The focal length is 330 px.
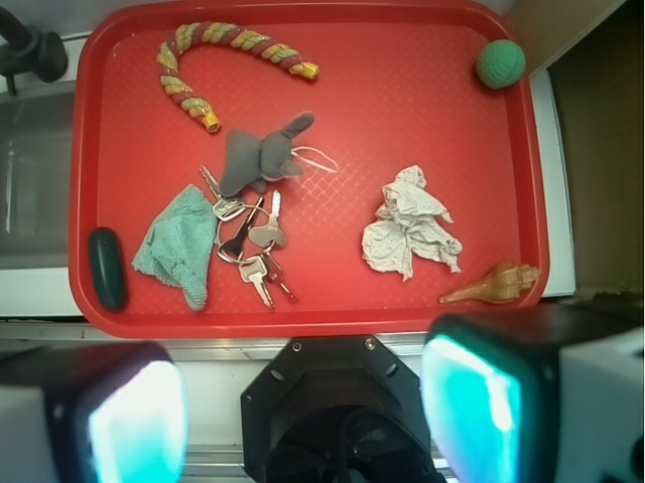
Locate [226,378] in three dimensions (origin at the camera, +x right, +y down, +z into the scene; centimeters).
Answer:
(-7.2, 12.0, 29.7)

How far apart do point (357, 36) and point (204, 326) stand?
11.99 inches

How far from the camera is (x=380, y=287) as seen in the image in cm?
30.1

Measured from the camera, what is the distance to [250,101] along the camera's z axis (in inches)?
12.06

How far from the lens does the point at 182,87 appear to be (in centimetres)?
29.7

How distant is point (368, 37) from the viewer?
0.313 metres

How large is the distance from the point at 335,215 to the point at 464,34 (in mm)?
228

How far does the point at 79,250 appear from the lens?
0.911 feet

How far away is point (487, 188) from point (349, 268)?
153mm

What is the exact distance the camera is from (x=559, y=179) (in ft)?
1.050

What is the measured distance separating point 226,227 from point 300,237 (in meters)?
0.067

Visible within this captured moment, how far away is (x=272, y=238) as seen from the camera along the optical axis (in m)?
0.291

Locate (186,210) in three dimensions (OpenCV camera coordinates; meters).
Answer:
(-0.103, -0.031, 0.284)

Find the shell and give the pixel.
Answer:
(499,285)

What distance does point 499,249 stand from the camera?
306mm
